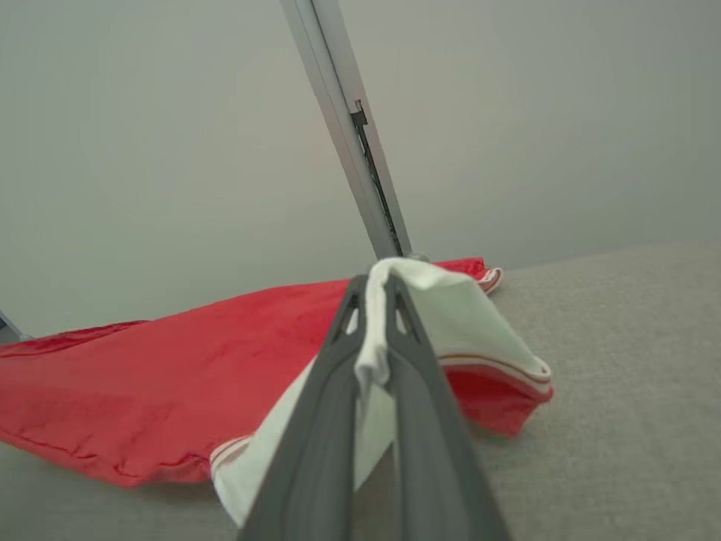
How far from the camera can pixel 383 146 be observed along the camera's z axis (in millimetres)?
534

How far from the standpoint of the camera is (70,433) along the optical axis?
0.24 m

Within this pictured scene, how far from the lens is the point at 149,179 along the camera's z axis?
2.094 feet

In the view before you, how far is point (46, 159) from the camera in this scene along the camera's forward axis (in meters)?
0.65

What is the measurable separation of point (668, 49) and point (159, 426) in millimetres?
632

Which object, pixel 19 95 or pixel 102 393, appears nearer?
pixel 102 393

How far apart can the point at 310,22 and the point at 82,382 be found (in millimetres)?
464

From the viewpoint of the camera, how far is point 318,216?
61.6 cm

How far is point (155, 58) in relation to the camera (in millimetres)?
523

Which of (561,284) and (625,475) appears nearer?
(625,475)

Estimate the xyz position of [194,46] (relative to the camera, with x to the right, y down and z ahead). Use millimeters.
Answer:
(-227, -307, 504)

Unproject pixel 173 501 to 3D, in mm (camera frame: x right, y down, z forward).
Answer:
(-110, 137, 219)

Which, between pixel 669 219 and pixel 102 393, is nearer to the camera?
pixel 102 393

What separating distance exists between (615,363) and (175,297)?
79.3 centimetres

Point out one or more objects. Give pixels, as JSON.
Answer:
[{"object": "white band", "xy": [427, 300]}]

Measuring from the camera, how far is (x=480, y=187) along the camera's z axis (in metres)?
0.54

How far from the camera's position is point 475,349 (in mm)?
131

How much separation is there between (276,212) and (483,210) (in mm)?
337
